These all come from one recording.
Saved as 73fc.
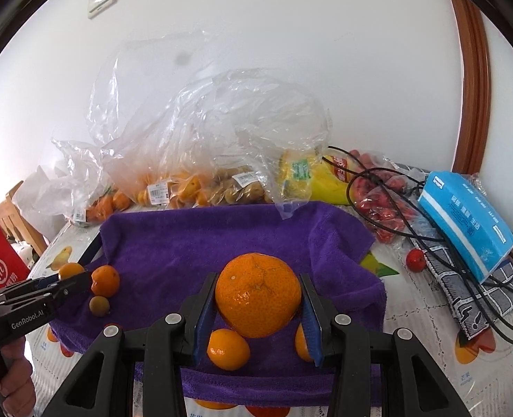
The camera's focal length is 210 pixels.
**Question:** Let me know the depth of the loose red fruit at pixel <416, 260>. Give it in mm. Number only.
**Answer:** 188

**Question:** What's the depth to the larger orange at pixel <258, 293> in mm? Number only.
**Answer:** 86

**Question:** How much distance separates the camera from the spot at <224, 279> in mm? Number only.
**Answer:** 95

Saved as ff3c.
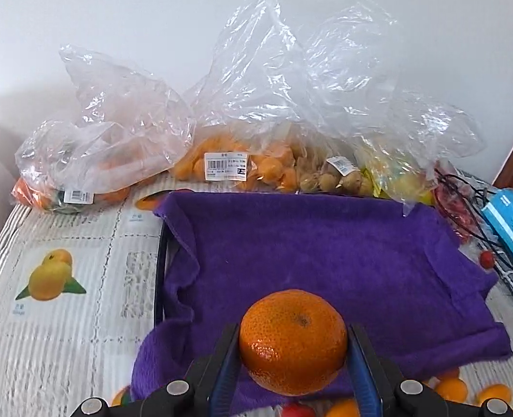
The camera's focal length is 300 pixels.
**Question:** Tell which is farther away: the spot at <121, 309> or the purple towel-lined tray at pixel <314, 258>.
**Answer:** purple towel-lined tray at pixel <314, 258>

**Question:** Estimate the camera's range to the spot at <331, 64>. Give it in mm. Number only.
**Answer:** 275

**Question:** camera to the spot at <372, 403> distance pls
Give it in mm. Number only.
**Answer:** 61

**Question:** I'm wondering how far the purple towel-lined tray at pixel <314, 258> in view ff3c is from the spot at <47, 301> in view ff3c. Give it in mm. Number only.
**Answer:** 280

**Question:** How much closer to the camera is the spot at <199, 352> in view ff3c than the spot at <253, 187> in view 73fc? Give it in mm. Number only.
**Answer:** 100

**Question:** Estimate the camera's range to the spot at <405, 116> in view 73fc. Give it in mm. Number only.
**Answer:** 326

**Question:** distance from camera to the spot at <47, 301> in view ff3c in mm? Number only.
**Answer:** 228

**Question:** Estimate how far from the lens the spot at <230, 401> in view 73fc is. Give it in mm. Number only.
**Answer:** 110

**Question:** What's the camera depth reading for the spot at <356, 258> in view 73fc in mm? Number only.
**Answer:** 211

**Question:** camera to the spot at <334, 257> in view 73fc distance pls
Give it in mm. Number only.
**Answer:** 184

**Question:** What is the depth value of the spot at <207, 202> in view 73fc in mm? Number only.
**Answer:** 329

